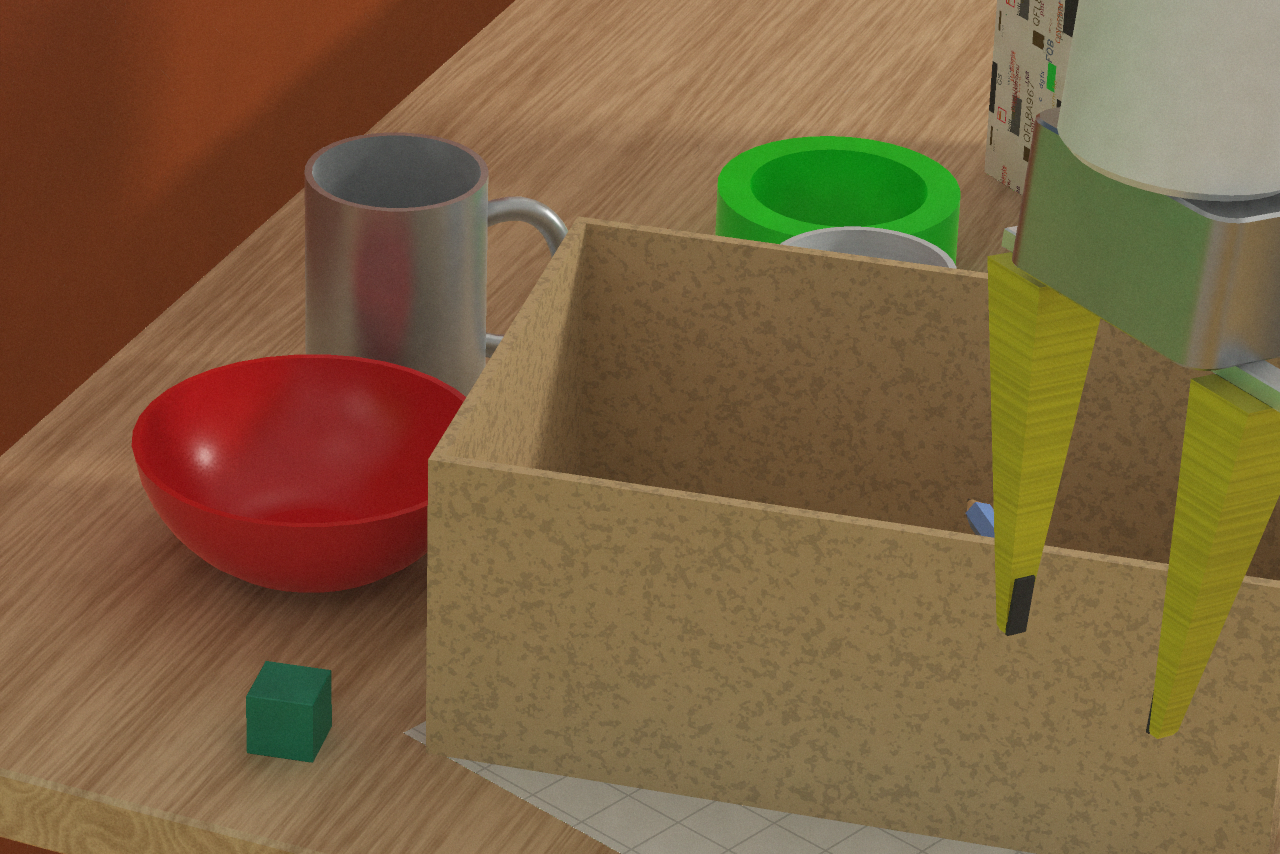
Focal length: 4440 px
- Not the pixel distance, the real one: how far is the block @ (289, 711) from the mug @ (405, 252), in m?
- Taking depth into account, the block @ (289, 711) and the mug @ (405, 252) are 0.24 m apart.
- Not the pixel distance, the real one: how far is the spot at (1082, 499) from the bowl @ (297, 467), in m?
- Taking depth into account, the spot at (1082, 499) and the bowl @ (297, 467) are 0.31 m apart.
- Not the pixel distance, the real one: how far is the spot at (937, 809) from the spot at (266, 358), in m?
- Taking depth into account, the spot at (937, 809) and the spot at (266, 358) are 0.36 m apart.
- Not the pixel distance, the real one: how far is the spot at (119, 694) from the spot at (243, 233), in m?
- Taking depth into account, the spot at (119, 694) and the spot at (243, 233) are 0.61 m apart.
